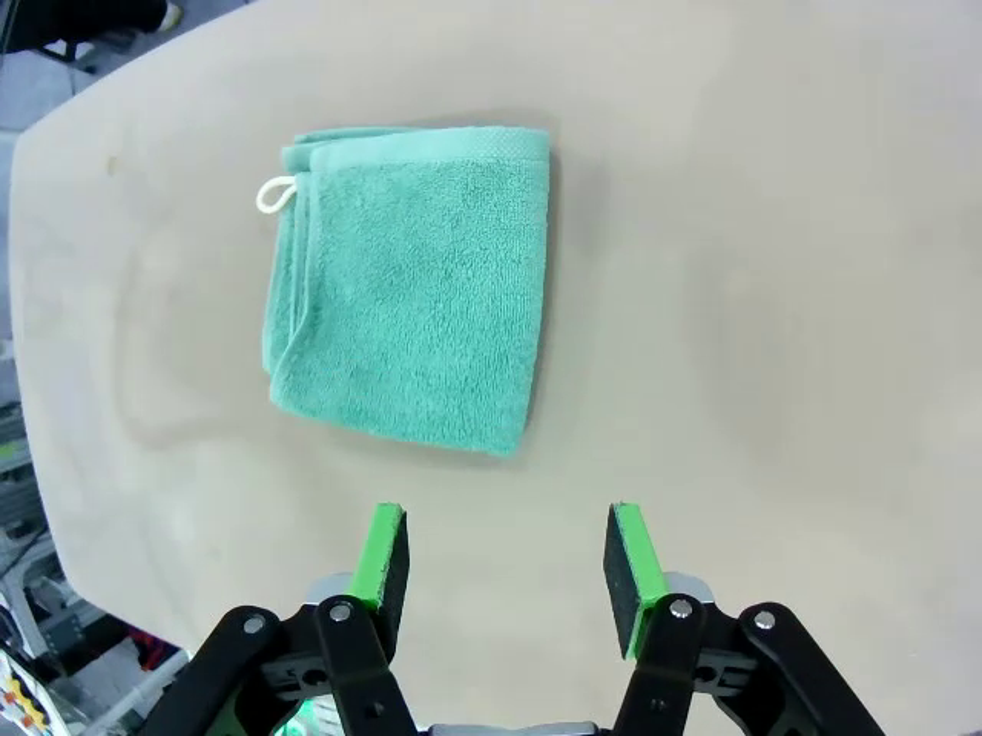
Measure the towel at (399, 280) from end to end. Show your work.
Physical size ≈ 18.2 cm
Opposite edges: (392, 437), (406, 128)
Apparent size = sqrt((406 - 392)^2 + (437 - 128)^2) = 309 px
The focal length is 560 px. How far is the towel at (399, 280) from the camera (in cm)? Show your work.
Depth = focal length * physical size / apparent size = 560 * 18.2 / 309 = 33.0 cm
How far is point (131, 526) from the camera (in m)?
0.48
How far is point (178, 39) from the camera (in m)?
0.36
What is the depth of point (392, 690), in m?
0.08
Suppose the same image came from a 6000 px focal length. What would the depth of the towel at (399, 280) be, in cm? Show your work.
Depth = focal length * physical size / apparent size = 6000 * 18.2 / 309 = 353.4 cm
